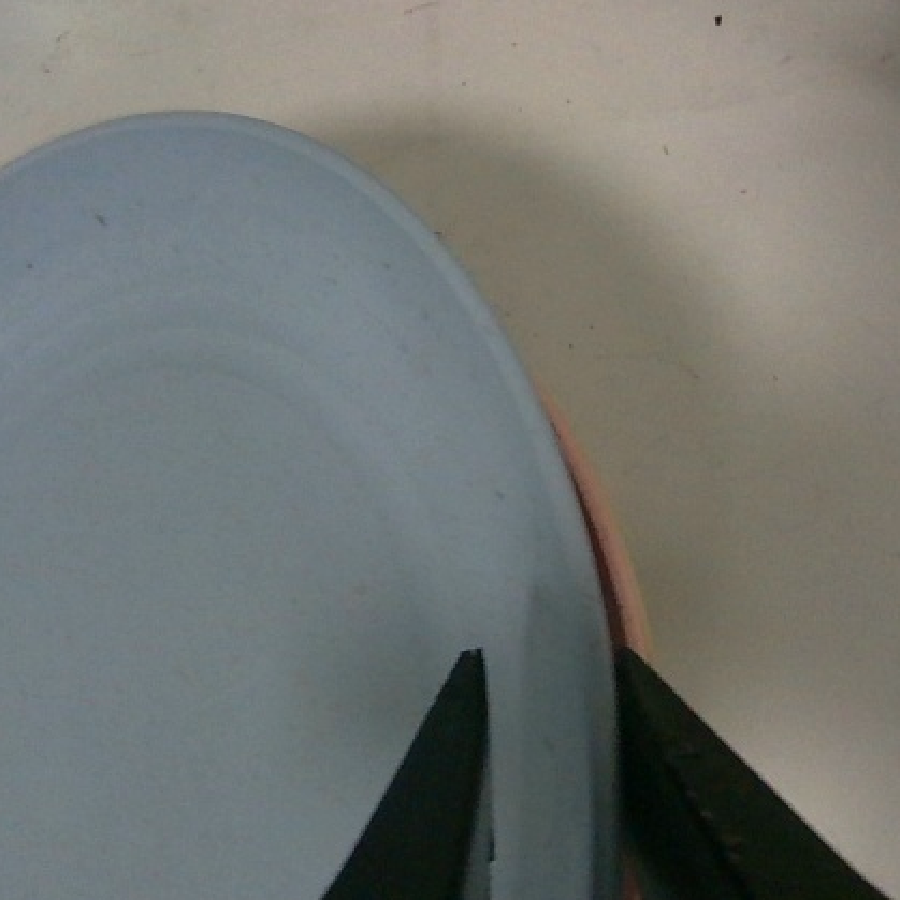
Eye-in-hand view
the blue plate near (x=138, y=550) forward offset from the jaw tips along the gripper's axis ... 0.056 meters
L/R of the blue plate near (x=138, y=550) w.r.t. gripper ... left
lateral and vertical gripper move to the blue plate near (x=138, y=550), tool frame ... 0.065 meters to the left, then 0.023 meters down
